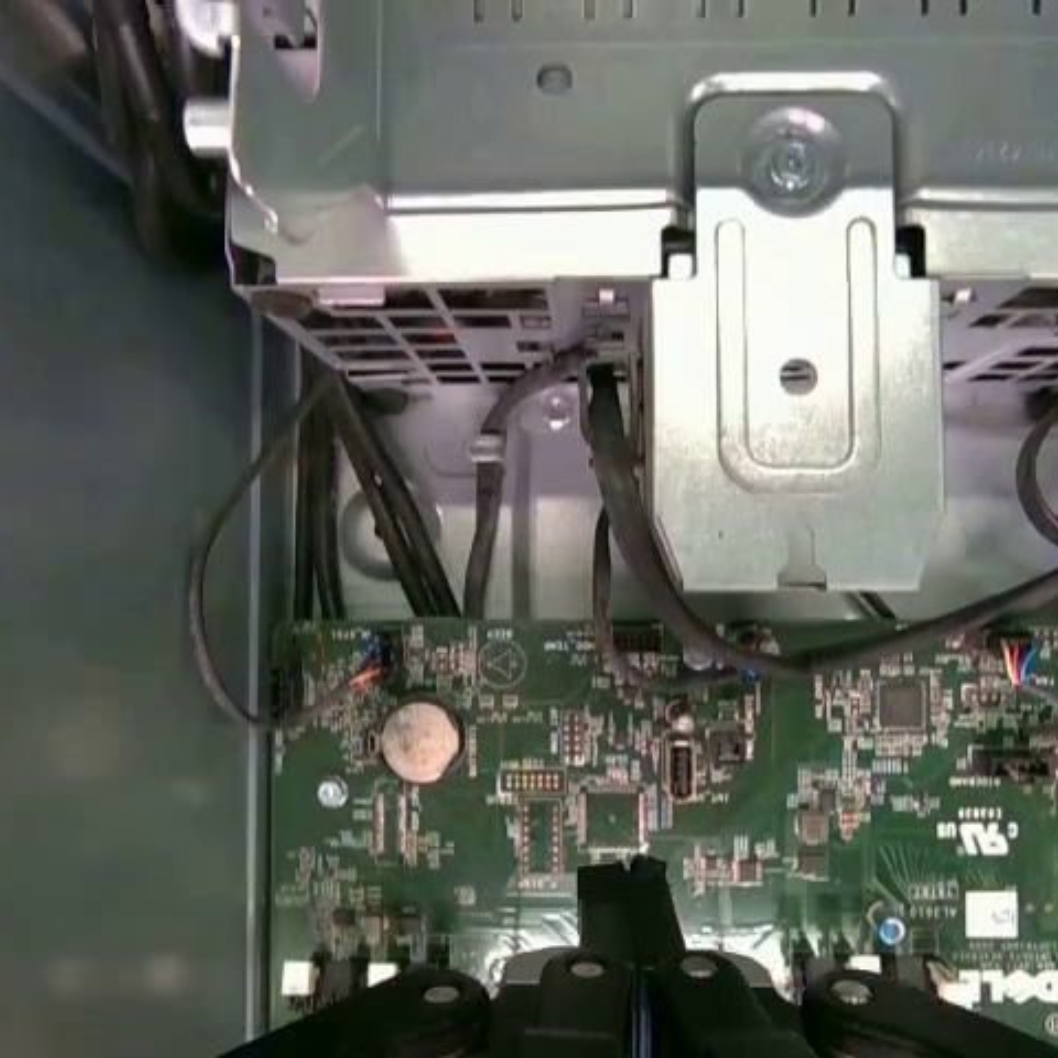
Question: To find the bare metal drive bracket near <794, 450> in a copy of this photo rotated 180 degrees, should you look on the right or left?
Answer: left

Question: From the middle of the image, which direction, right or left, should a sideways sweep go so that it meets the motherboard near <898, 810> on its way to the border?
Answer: right

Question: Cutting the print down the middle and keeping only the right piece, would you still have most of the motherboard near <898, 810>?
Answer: yes

